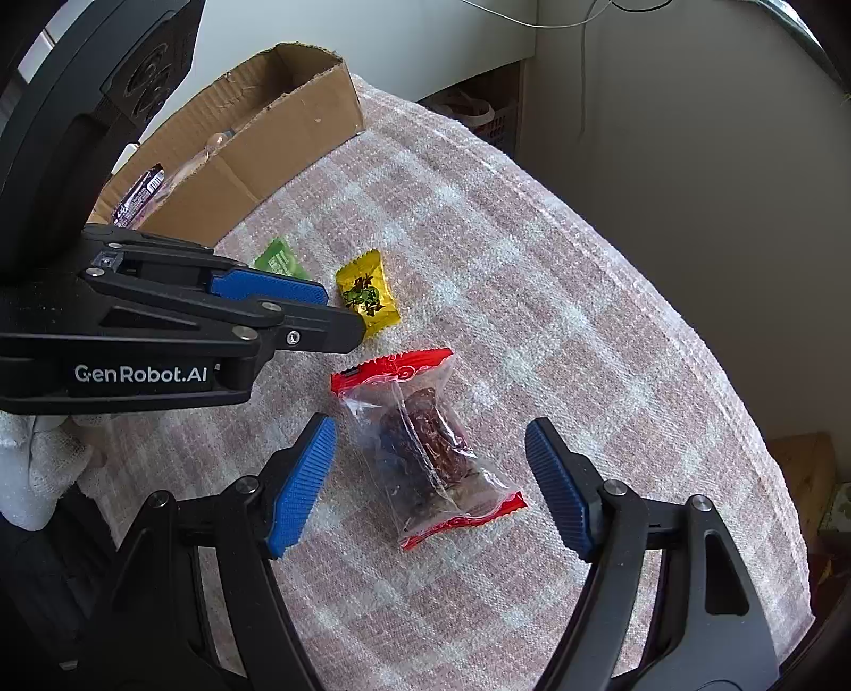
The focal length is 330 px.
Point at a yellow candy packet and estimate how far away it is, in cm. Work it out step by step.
Position in the image: (361, 281)
Endpoints: (344, 303), (388, 286)
Apparent size = sqrt((388 - 344)^2 + (303 - 286)^2) = 47 px
True size ≈ 2.3 cm
Distance = focal length * true size / apparent size = 330 * 2.3 / 47 = 16.1 cm
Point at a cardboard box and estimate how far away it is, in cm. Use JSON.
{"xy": [291, 104], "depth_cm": 15.1}
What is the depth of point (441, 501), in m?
0.115
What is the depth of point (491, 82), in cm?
51.9
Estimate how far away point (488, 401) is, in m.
0.142
